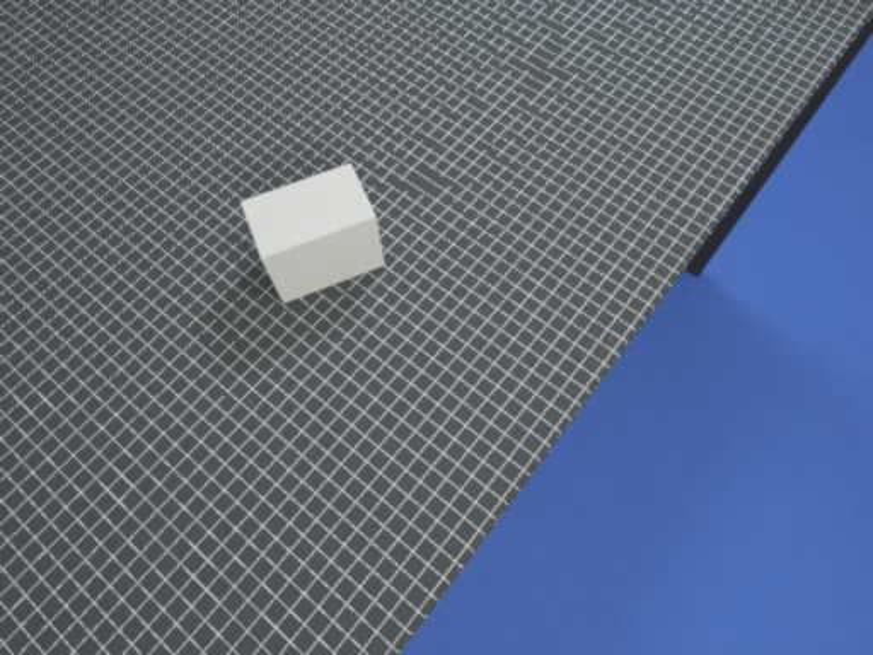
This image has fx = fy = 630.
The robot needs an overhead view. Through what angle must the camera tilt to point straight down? around 25 degrees
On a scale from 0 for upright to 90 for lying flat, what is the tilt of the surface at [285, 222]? around 90 degrees
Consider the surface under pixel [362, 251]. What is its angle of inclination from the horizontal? around 90 degrees
